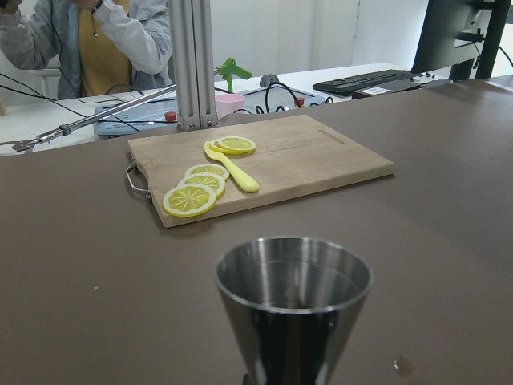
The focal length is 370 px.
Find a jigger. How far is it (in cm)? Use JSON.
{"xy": [294, 292], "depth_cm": 13.5}
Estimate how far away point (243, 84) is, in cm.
135.8
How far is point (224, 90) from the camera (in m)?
1.245
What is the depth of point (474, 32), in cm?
109.6
